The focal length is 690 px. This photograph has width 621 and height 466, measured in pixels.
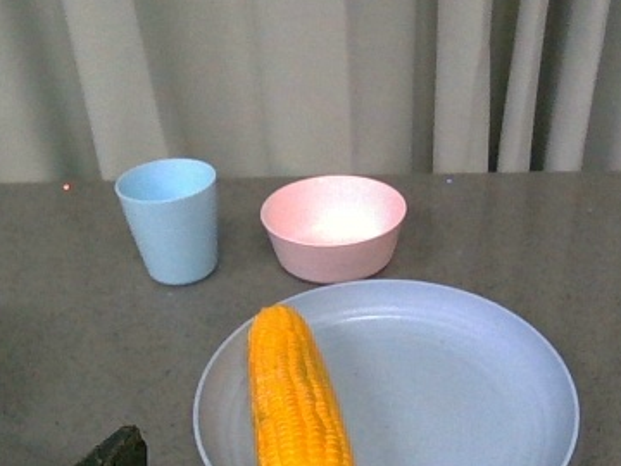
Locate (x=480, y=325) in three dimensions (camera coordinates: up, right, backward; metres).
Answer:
(-0.062, 0.115, -0.453)

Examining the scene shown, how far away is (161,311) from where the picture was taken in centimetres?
52.4

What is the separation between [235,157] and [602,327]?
1.383 feet

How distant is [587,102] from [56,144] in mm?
539

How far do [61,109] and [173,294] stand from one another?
299 millimetres

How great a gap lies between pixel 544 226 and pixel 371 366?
0.822 ft

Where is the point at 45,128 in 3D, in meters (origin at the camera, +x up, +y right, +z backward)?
(0.105, -0.267, -0.732)

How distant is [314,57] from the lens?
65.3 centimetres

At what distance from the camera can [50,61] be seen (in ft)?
2.337

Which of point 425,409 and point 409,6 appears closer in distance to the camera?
point 425,409

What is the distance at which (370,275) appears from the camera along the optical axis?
1.782 ft

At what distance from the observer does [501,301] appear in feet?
1.670

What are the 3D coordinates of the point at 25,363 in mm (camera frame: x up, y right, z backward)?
(-90, -194, -480)

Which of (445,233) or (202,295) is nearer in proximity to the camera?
(202,295)

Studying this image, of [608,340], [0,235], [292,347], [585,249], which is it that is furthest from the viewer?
[0,235]

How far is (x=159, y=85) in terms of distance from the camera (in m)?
0.684

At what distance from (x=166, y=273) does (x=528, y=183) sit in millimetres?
367

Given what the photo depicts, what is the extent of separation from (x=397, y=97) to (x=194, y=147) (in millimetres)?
218

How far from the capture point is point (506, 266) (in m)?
0.549

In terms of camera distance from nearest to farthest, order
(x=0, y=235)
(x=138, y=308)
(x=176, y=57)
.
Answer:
(x=138, y=308) → (x=0, y=235) → (x=176, y=57)

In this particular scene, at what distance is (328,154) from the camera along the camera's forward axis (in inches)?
27.79

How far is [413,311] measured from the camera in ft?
1.572
